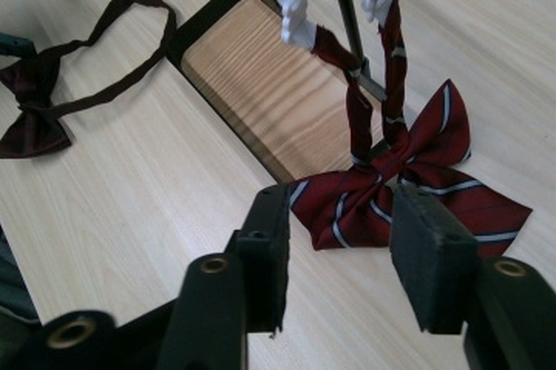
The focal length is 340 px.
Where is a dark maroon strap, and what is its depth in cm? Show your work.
Location: (34, 137)
Endpoints: (19, 117), (175, 21)
Span in the image = √((175 − 19)² + (117 − 21)²) = 183 px
Real span ≈ 17.5 cm
Distance from the camera = focal length × real span ÷ span in the image = 340 × 17.5 ÷ 183 = 32.5 cm
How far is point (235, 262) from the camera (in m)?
0.069
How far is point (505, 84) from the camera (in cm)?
24.6
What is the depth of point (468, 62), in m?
0.256
